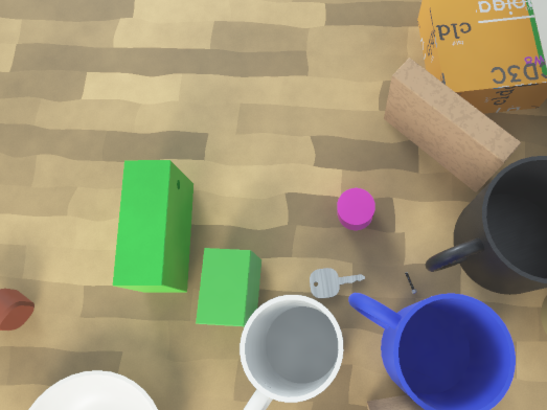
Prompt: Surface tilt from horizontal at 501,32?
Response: 0 degrees

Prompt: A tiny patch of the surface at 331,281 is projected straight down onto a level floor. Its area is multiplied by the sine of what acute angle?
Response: 90 degrees

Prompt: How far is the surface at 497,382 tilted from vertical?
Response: 0 degrees

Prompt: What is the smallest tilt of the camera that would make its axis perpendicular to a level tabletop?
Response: 16 degrees

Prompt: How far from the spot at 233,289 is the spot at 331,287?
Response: 87 mm

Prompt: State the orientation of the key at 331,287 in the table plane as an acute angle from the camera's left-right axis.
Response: 6 degrees

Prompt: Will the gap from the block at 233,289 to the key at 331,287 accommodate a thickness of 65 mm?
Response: nope

